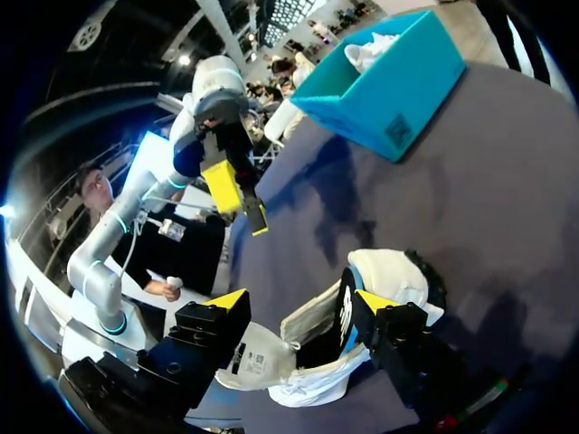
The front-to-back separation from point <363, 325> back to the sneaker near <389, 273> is 0.03 meters.
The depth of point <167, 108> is 4.47 meters.
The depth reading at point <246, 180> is 0.26 meters.
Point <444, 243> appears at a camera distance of 0.17 meters.
